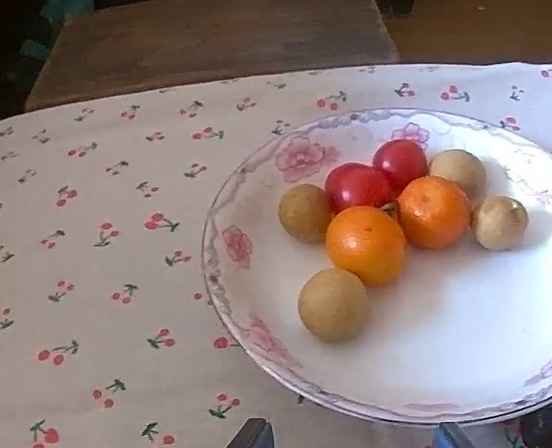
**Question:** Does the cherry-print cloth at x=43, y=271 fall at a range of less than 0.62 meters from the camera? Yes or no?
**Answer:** yes

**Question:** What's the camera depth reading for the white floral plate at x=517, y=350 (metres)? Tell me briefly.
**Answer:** About 0.229 meters.

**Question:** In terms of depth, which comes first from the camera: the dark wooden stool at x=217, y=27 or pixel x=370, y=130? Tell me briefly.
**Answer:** Pixel x=370, y=130, I think.

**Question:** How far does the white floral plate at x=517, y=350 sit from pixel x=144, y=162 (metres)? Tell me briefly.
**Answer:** 0.236 meters

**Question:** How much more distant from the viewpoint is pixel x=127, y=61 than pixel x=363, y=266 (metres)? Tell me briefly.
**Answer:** I'd say 0.192 meters.

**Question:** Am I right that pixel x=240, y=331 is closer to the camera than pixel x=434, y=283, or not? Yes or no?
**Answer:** yes

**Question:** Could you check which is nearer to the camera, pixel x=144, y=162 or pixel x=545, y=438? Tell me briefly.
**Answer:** Pixel x=545, y=438 is closest.

